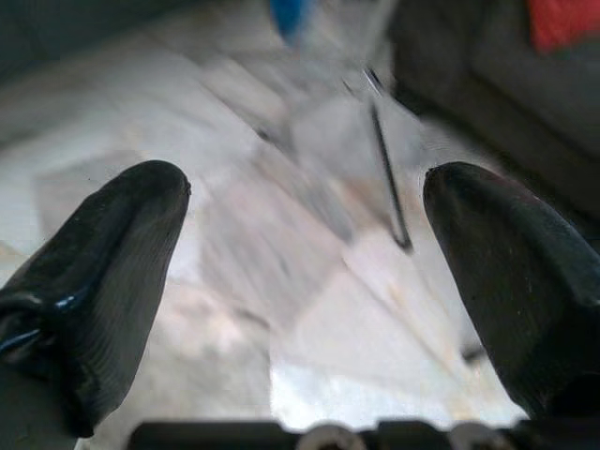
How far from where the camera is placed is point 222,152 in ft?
2.925

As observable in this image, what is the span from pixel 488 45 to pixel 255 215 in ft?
1.968

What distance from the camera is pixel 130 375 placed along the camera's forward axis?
0.241 feet

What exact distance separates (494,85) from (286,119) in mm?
471

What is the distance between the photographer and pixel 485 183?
0.080 metres

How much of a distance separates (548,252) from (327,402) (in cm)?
65.4

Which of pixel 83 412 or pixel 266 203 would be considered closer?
pixel 83 412

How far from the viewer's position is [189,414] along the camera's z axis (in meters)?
0.611

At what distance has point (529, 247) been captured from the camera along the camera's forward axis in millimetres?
63

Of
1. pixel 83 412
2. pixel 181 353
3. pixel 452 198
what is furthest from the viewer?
pixel 181 353

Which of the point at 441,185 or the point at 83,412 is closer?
the point at 83,412

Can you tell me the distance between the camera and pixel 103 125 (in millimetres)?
909

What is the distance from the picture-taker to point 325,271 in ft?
2.510

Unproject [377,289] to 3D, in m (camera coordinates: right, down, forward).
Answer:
(0.154, 0.140, 0.757)

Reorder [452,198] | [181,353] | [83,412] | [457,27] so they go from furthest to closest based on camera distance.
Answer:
[457,27] → [181,353] → [452,198] → [83,412]

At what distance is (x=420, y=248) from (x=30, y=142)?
90.8 centimetres

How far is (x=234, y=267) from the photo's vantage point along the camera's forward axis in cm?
75.1

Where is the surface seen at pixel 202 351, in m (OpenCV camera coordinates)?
(-0.171, 0.232, 0.664)

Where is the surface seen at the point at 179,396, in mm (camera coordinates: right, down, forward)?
(-199, 293, 624)

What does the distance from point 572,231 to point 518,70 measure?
2.867 ft

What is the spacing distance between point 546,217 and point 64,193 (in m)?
0.920

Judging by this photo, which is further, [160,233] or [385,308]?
[385,308]

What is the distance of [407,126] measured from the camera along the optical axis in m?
0.987
